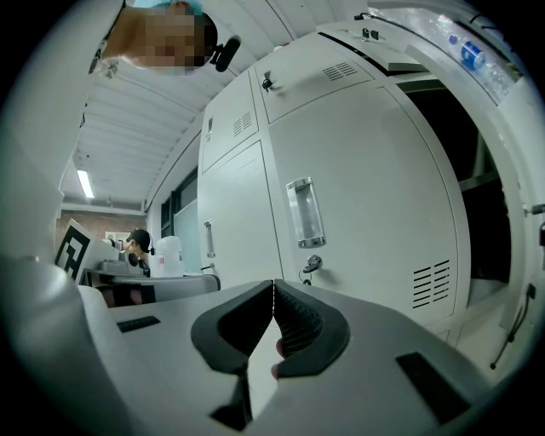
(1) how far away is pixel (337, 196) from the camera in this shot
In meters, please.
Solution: 0.181 m
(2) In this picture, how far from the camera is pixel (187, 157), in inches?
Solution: 68.3 in
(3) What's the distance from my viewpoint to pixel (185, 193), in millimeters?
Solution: 2370 mm
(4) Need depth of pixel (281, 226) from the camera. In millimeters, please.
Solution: 229 mm
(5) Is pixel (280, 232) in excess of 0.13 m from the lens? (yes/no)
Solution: yes
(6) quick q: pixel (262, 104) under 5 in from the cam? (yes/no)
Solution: no
